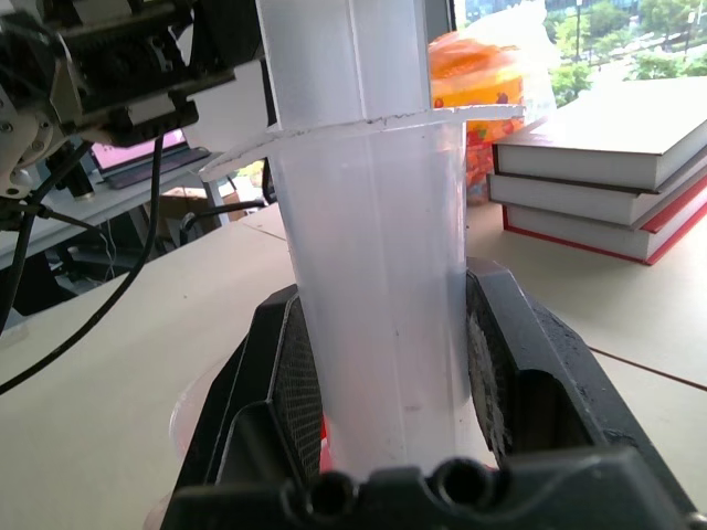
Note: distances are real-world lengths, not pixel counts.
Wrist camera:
[request] Distance between the point at [559, 322] and the point at [291, 98] please
A rough figure will do.
[reply] 6 cm
[request] Estimate how far from the lens the point at [559, 322] is. A rough figure will do.
[reply] 7 cm
[request] From where the camera is, is the point at [622, 155] the more distant one compared to the point at [251, 151]?
[reply] yes
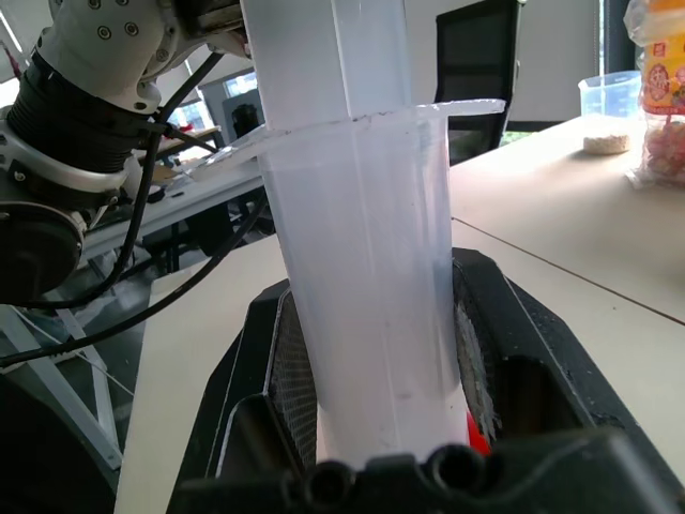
[request] Distance between the point at [291, 75] and the point at [210, 401] please
A rough figure will do.
[reply] 5 cm
[request] Estimate how far from the lens the point at [291, 75] is. A rough figure will do.
[reply] 7 cm
[request] From where the camera is, is the point at [74, 140] the more distant one compared to the point at [351, 87]?
[reply] yes
